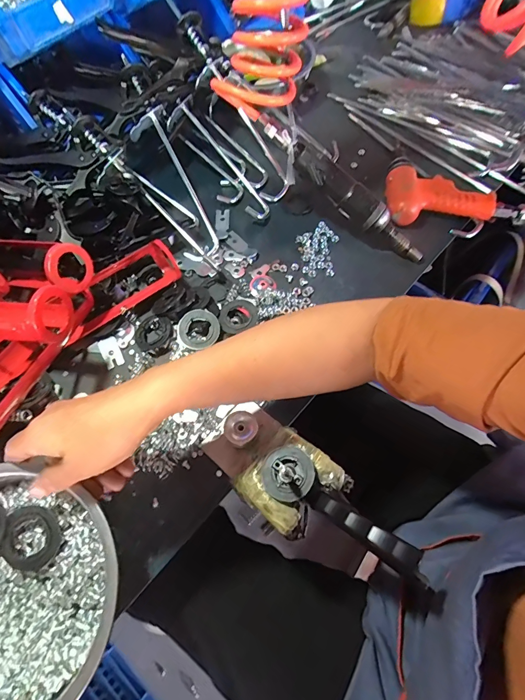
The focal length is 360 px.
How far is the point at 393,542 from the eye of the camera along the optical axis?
0.274m

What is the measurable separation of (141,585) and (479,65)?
951 millimetres

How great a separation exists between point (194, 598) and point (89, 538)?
0.172m

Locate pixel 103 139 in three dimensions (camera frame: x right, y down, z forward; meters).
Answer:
(-0.224, -0.296, 0.507)

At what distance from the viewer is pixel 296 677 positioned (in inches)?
14.55

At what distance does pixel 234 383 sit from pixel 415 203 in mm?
408

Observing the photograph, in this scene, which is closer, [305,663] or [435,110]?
[305,663]

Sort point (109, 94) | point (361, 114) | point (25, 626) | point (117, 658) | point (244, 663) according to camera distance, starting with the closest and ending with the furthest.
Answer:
point (25, 626) < point (244, 663) < point (109, 94) < point (361, 114) < point (117, 658)

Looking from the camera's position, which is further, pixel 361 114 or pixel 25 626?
pixel 361 114

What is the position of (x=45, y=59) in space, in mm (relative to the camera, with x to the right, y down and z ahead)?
(-438, -585, 728)

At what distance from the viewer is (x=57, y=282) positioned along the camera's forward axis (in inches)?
14.97

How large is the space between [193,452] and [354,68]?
827 mm

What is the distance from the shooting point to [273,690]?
364mm

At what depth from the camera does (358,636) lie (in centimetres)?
38.6

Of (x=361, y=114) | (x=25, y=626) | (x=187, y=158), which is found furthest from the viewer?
(x=361, y=114)

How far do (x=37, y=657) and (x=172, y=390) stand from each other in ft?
0.752

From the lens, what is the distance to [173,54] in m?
0.514

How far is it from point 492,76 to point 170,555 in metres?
0.891

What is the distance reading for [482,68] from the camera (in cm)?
65.6

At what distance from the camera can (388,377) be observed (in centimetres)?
30.0

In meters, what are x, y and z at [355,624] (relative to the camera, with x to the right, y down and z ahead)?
(0.102, 0.300, 0.394)

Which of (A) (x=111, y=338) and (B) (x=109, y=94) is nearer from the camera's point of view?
(A) (x=111, y=338)

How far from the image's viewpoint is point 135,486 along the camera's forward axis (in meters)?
0.367
